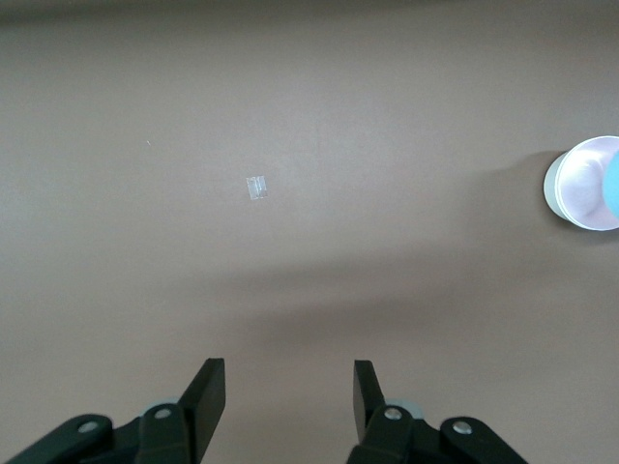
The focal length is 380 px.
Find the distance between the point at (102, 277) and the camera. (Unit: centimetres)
52.8 cm, roughly.
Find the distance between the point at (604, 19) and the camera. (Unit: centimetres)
50.1 cm, roughly.
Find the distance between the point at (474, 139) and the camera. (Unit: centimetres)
51.4 cm, roughly.
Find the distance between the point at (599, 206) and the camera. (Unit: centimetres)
50.8 cm, roughly.
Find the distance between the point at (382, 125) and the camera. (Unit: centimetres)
51.3 cm, roughly.
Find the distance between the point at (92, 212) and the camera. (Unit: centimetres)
52.1 cm, roughly.
